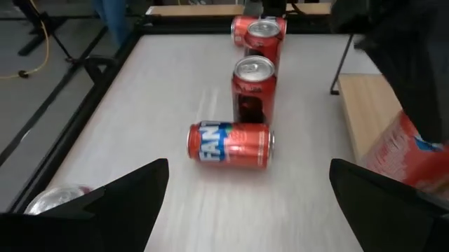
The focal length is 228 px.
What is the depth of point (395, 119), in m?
0.219
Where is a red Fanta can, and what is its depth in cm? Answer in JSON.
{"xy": [230, 145], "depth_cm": 31.1}
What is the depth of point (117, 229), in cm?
6.7
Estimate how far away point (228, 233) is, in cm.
29.7
